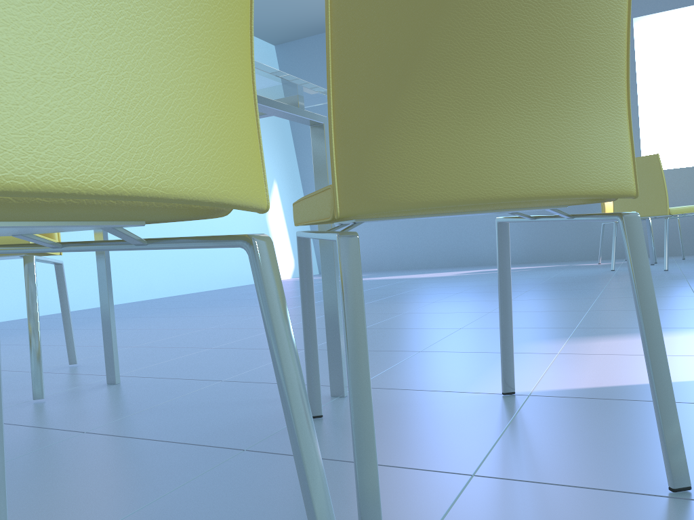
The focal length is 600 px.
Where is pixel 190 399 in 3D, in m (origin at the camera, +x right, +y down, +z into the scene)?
(-0.33, 0.29, 1.26)

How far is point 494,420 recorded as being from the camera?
966 mm

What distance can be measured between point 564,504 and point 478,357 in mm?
816

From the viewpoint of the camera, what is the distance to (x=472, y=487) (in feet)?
2.35

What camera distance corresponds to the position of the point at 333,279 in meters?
1.18

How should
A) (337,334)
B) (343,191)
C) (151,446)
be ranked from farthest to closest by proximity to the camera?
(337,334) → (151,446) → (343,191)

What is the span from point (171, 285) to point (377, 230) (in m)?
2.27

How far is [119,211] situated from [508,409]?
83 centimetres

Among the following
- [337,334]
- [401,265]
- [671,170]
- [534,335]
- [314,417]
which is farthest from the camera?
[401,265]

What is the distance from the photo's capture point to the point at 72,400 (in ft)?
4.38

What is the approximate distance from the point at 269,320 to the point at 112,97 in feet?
0.62

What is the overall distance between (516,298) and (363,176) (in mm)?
2186

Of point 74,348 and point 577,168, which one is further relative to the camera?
point 74,348

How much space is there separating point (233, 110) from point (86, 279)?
3.93 m

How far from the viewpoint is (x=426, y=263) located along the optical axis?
5867 mm

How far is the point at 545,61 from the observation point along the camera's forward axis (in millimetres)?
660

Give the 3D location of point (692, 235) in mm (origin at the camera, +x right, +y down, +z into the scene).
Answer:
(2783, -199, 4835)

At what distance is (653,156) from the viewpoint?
11.7 feet

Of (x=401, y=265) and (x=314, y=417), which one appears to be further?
(x=401, y=265)

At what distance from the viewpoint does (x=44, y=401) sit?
135 centimetres

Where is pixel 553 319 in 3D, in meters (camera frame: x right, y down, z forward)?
(0.69, 0.20, 2.00)

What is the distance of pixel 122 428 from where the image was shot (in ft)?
3.56

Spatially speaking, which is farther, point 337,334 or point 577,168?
point 337,334
